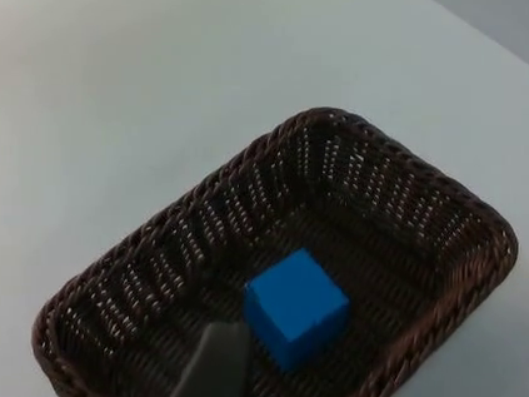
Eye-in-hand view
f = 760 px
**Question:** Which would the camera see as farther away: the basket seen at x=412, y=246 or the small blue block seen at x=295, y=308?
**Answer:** the basket

